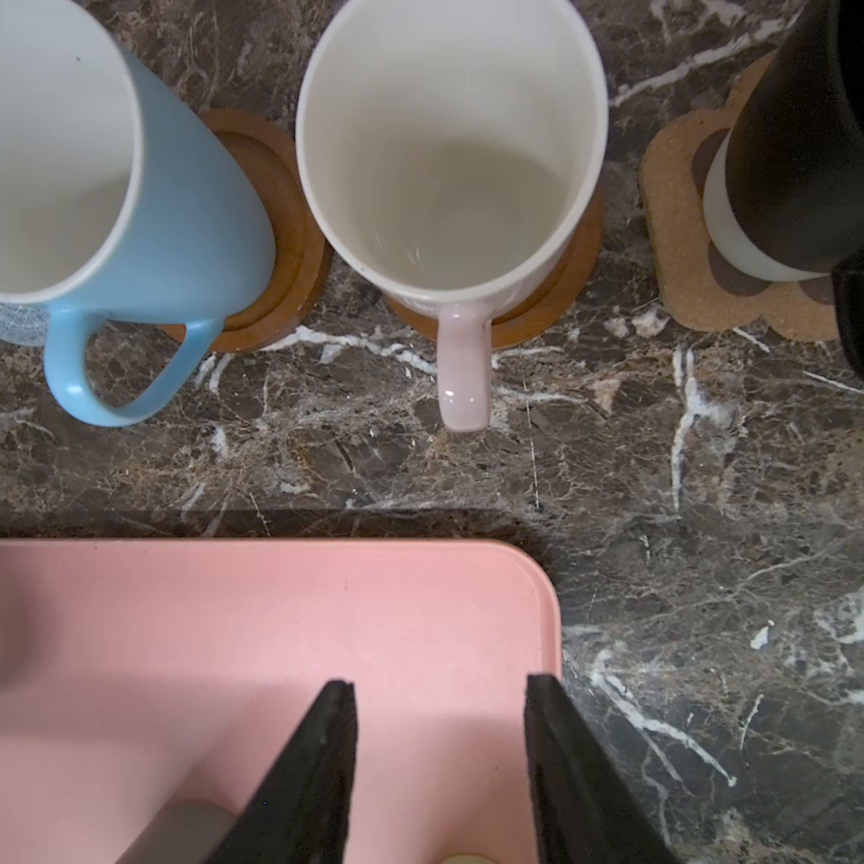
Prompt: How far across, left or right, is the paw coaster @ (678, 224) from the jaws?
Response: 10.8 centimetres to the right.

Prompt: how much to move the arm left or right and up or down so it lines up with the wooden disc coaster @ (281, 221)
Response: 7.5 centimetres to the left / 6.6 centimetres up.

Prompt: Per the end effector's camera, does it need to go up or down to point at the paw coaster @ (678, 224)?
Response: Up.

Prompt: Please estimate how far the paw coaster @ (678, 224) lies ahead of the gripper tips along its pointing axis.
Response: 16.9 centimetres.

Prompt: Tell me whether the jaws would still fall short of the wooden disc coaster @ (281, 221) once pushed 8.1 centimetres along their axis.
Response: Yes.

